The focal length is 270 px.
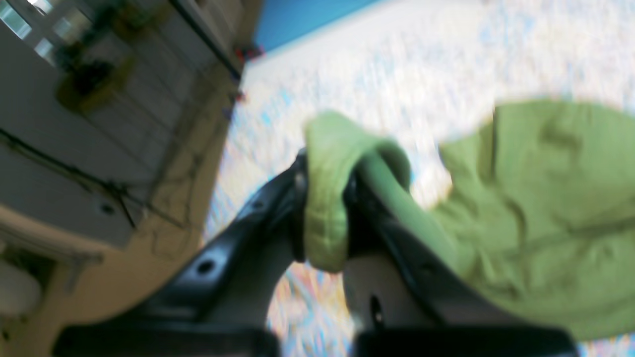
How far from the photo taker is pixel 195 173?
1.983 meters

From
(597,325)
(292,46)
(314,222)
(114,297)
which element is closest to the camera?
(314,222)

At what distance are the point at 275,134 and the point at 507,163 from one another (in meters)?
0.449

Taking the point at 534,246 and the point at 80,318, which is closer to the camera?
the point at 534,246

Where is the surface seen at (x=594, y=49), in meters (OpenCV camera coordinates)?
(0.400, -0.194, 0.388)

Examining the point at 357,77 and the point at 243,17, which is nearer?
the point at 357,77

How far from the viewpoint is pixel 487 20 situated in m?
0.509

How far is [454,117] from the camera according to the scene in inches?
17.20

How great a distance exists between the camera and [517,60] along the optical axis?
0.437 m

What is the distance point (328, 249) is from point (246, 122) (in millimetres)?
661

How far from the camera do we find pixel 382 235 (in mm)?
74

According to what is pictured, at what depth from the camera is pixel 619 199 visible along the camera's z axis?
0.294 metres

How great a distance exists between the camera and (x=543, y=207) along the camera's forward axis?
322mm

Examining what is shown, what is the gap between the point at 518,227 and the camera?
12.68 inches

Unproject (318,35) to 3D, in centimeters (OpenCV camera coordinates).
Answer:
(-1.1, -42.3, 77.9)

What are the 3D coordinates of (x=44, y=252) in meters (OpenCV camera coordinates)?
(-2.050, 0.523, 1.947)

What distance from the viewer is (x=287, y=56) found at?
0.794m

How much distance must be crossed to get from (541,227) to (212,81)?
9.700ft

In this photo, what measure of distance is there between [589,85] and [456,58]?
0.660ft

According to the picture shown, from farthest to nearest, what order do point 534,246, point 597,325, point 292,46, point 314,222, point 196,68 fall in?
1. point 196,68
2. point 292,46
3. point 534,246
4. point 597,325
5. point 314,222

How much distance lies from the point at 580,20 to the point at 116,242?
251.3 centimetres

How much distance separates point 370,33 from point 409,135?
35.4 cm

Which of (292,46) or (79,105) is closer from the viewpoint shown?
(292,46)
